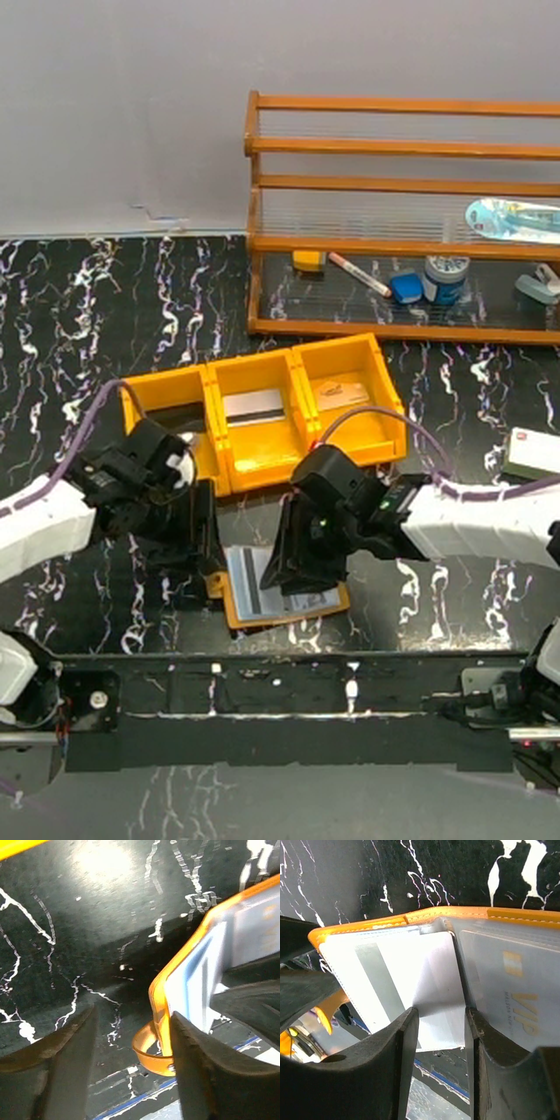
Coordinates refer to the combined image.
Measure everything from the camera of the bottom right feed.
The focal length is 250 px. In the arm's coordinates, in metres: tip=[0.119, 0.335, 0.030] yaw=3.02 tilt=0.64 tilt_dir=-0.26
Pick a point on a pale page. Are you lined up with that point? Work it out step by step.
Pale page: at (438, 980)
Going straight down, the gripper lands at: (440, 1011)
Gap right in the picture ~ -0.002 m
Gap up in the picture ~ 0.023 m
Picture right, in the arm's axes = (cos(yaw), sin(yaw)) = (cos(3.02), sin(3.02)) = (-0.993, 0.121)
Picture up, in the arm's axes = (-sin(yaw), cos(yaw)) = (-0.121, -0.993)
Move = gap right * picture right + gap up * picture up = -0.002 * (-0.993, 0.121) + 0.023 * (-0.121, -0.993) = (-0.001, -0.023) m
New position = tip + move = (0.119, 0.335) + (-0.001, -0.023) = (0.118, 0.312) m
Distance to move = sqrt((-0.001)**2 + (-0.023)**2) = 0.023 m
Lined up (within 0.02 m)? 0.023 >= 0.02, so no
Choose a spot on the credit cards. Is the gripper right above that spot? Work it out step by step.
Credit cards: at (532, 992)
Going straight down, the gripper lands at: (440, 1011)
Gap right in the picture ~ 0.046 m
Gap up in the picture ~ 0.040 m
Picture right, in the arm's axes = (cos(yaw), sin(yaw)) = (cos(3.02), sin(3.02)) = (-0.993, 0.121)
Picture up, in the arm's axes = (-sin(yaw), cos(yaw)) = (-0.121, -0.993)
Move = gap right * picture right + gap up * picture up = 0.046 * (-0.993, 0.121) + 0.040 * (-0.121, -0.993) = (-0.051, -0.034) m
New position = tip + move = (0.119, 0.335) + (-0.051, -0.034) = (0.068, 0.301) m
Distance to move = sqrt((-0.051)**2 + (-0.034)**2) = 0.061 m
Lined up (within 0.02 m)? 0.061 >= 0.02, so no
